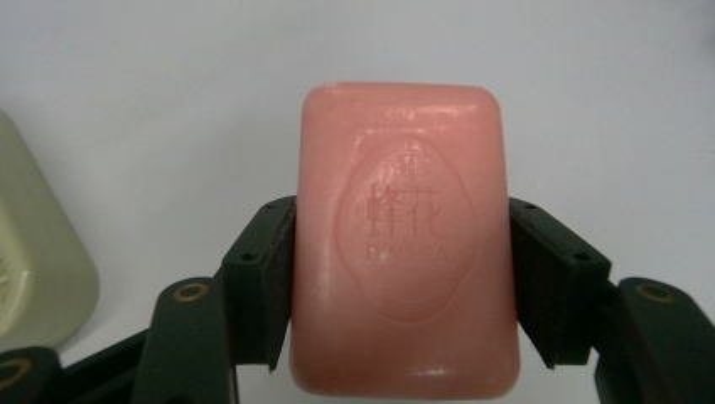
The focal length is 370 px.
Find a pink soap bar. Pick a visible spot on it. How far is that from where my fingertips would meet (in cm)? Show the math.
Where the fingertips would meet: at (388, 226), depth ~ 11.4 cm
Pink soap bar: at (403, 329), depth ~ 7.9 cm
Ahead = object depth - fingertip depth = 7.9 - 11.4 = -3.5 cm
Right of the fingertips ~ 0.0 cm
Down from the fingertips ~ 2.0 cm
Straight-line distance = sqrt(ahead**2 + right**2 + down**2) = sqrt((-3.5)**2 + 0.0**2 + 2.0**2) = 4.0 cm
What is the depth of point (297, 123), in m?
0.177
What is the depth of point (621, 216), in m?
0.172
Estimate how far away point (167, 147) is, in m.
0.171
